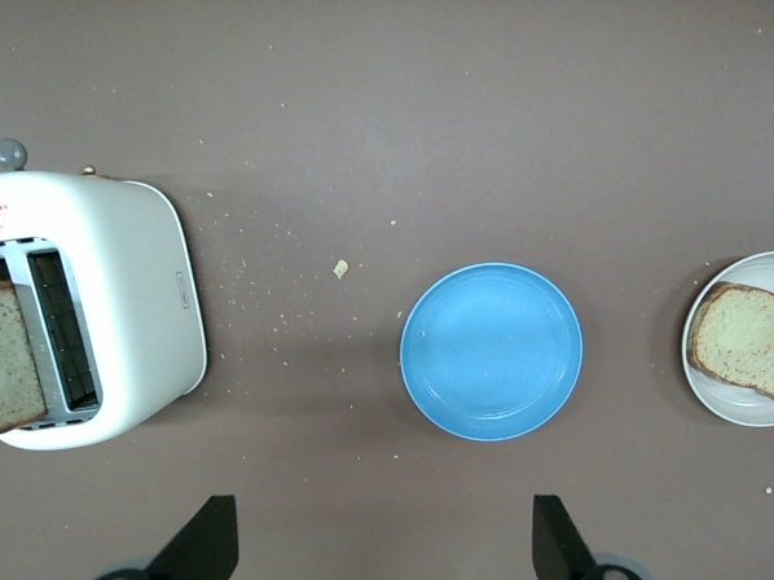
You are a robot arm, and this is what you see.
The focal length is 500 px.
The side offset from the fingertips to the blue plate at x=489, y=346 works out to 89 millimetres right.
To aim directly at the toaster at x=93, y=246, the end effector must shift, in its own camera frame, up.
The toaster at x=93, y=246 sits 383 millimetres from the camera.
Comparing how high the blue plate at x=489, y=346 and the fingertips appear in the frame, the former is higher.
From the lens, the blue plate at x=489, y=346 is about 561 millimetres away.
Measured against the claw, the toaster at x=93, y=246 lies left.
